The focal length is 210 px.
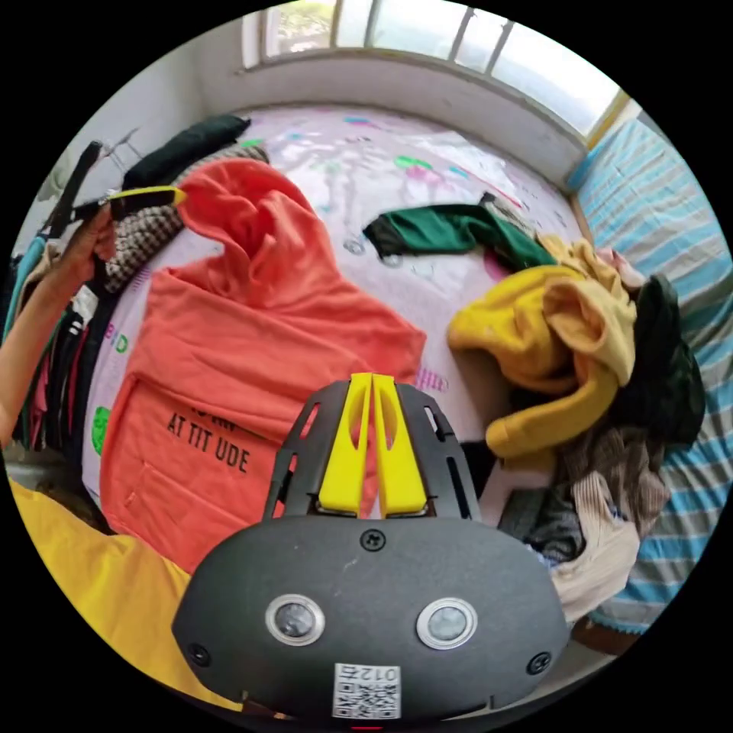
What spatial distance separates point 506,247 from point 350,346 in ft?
1.394

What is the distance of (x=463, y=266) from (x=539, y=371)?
0.276 meters

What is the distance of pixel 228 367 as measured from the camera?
10.65 inches

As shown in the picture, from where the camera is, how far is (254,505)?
24.8 centimetres

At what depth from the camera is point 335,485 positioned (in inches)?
2.46

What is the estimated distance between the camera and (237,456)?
262 millimetres

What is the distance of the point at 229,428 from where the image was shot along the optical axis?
269mm

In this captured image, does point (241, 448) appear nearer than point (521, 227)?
Yes

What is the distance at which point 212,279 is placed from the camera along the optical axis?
290mm

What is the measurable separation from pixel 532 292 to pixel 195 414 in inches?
23.67

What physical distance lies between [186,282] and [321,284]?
25.1 centimetres

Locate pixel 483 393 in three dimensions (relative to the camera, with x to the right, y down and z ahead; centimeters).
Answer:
(20.0, 3.8, 33.9)

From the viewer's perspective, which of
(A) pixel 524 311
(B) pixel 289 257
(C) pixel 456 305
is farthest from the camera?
(C) pixel 456 305

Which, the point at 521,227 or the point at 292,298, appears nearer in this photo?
the point at 292,298

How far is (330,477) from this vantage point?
0.212 ft

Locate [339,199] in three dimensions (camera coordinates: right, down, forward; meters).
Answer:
(-0.068, -0.399, 0.399)

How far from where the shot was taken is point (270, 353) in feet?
0.936

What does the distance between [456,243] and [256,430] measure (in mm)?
511

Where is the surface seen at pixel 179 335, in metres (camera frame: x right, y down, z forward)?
(-0.309, -0.059, 0.265)

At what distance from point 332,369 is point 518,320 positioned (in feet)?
0.905

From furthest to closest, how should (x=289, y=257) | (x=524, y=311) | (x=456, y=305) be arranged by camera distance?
(x=456, y=305), (x=289, y=257), (x=524, y=311)

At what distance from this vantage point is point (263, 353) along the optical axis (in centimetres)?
28.4

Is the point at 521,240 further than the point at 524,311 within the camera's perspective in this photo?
Yes
